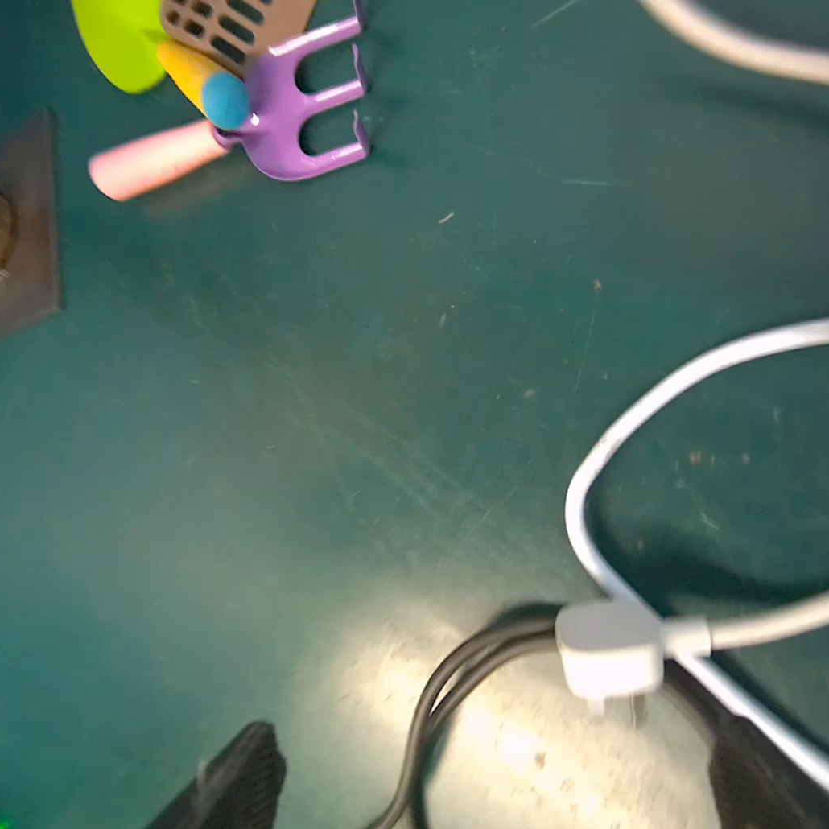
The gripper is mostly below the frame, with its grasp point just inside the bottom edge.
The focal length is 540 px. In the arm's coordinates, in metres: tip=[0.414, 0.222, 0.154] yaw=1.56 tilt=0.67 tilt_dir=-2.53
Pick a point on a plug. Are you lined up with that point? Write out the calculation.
Plug: at (610, 657)
Going straight down, the gripper lands at: (612, 629)
Gap right in the image ≈ 0.001 m
Gap up in the image ≈ -0.008 m
Image right, in the arm's axes = (cos(yaw), sin(yaw)) = (cos(1.56), sin(1.56)) = (0.011, 1.000)
Image up, in the arm's axes = (-sin(yaw), cos(yaw)) = (-1.000, 0.011)
Move = gap right · image right + gap up · image up = 0.001 · (0.011, 1.000) + (-0.008) · (-1.000, 0.011) = (0.008, 0.001) m
Goal = tip + move = (0.414, 0.222) + (0.008, 0.001) = (0.422, 0.223) m
Length of the move = √(0.008² + 0.001²) = 0.008 m
Lined up (within 0.02 m)? 0.008 < 0.02, so yes
